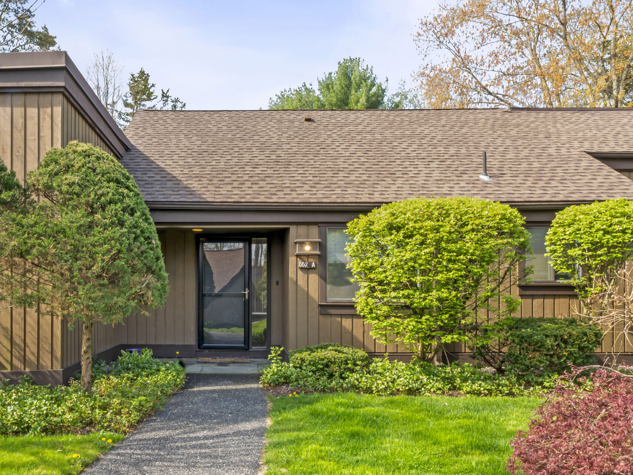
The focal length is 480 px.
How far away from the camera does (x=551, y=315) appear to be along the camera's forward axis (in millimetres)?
8806

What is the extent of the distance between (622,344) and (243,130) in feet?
26.5

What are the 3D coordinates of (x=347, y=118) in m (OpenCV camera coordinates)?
(0.60, -2.78, 12.08)

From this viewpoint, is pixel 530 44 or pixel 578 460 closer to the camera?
pixel 578 460

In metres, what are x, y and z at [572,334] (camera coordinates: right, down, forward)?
(3.47, 1.39, 7.52)

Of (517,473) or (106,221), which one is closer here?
(517,473)

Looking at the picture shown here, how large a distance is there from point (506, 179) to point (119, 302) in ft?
24.3

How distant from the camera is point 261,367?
26.7ft

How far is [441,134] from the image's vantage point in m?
11.6

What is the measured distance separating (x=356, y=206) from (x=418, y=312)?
2089 mm

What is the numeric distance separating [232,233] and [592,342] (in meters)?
5.85

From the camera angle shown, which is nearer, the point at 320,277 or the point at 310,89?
the point at 320,277

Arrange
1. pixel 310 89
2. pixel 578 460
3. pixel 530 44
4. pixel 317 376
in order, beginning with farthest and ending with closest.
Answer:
pixel 310 89, pixel 530 44, pixel 317 376, pixel 578 460

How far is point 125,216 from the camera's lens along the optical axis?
17.2 feet

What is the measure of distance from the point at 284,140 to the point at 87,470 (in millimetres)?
8240

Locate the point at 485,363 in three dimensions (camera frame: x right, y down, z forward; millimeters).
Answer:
(2439, 1921, 7761)

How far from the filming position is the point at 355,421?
4.95 m

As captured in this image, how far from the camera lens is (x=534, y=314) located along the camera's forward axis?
347 inches

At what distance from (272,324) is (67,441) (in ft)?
17.1

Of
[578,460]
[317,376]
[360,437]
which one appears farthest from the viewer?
[317,376]

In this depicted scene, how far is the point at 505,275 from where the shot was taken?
768 centimetres

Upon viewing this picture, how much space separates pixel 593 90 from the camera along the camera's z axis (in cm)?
1969

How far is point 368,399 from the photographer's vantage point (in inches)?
234
